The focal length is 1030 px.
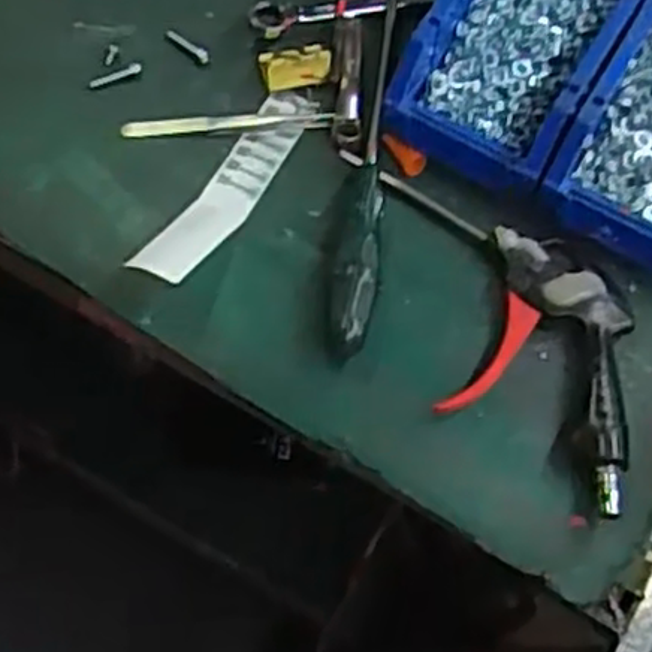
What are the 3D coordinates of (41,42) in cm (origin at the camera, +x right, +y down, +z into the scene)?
(-18.3, -18.2, 65.5)

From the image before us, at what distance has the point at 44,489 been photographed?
104.8 centimetres

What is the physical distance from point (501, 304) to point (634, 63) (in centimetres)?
16.8

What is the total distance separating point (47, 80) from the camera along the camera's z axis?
0.643 metres

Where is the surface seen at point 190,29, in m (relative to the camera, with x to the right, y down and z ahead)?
(-0.088, -0.192, 0.659)

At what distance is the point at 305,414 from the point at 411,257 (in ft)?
0.401

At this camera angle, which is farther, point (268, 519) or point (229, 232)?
point (268, 519)

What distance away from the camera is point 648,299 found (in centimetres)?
59.1

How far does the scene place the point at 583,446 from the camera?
1.767 ft

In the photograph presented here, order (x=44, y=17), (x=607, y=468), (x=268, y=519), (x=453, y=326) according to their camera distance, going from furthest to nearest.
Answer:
(x=268, y=519) → (x=44, y=17) → (x=453, y=326) → (x=607, y=468)

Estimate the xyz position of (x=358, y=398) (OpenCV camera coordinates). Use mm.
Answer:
(17, 39, 548)

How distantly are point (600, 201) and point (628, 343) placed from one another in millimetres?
81

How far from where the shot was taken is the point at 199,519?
1014 millimetres

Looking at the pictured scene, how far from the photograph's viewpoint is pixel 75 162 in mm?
618

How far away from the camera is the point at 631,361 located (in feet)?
1.859

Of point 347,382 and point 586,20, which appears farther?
point 586,20

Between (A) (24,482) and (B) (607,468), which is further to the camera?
(A) (24,482)

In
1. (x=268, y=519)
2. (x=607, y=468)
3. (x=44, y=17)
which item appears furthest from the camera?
(x=268, y=519)

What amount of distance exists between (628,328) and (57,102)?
0.369m

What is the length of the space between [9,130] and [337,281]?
0.767 feet

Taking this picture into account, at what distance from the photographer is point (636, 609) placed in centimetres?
52.6

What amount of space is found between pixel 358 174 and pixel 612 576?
0.867 feet

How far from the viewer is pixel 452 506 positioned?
0.522 m
